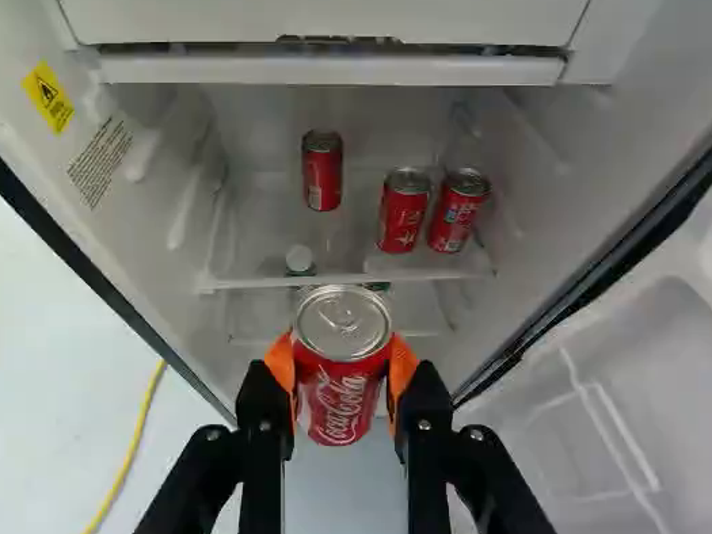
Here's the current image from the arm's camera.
How far away does the drink can at (341,412) sit from the point where this was shot, in metres? Roughly is fine.
Roughly 0.15 meters from the viewpoint.
How far away does the spot at pixel (452,470) sit from the point where this was shot, in metres? Roughly is fine.
Roughly 0.11 meters from the viewpoint.
How far away does the spot at pixel (530,302) sit from the point where this was shot, in metres? Roughly is fine.
Roughly 0.38 meters from the viewpoint.
How far away does the spot at pixel (596,147) sit from the point where this was shot, in metres? Roughly is fine.
Roughly 0.29 meters from the viewpoint.
How far away does the spot at pixel (615,351) sit from the point where this was shot, in metres? Roughly is fine.
Roughly 0.23 meters from the viewpoint.
How far away does the spot at pixel (662,155) sit from the point where this was shot, in metres? Roughly is fine.
Roughly 0.24 meters from the viewpoint.
Tell me how far into the scene the spot at pixel (210,145) sits, measured from the camera. Measure in metres. Roughly is fine.
About 0.49 meters.
